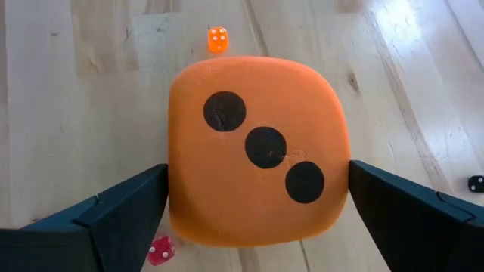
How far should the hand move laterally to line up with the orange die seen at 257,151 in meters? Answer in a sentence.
The off-center distance of the orange die seen at 257,151 from the gripper centerline is 0.004m left.

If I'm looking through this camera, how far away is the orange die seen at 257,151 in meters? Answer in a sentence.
Measured from the camera, the orange die seen at 257,151 is 0.102m away.

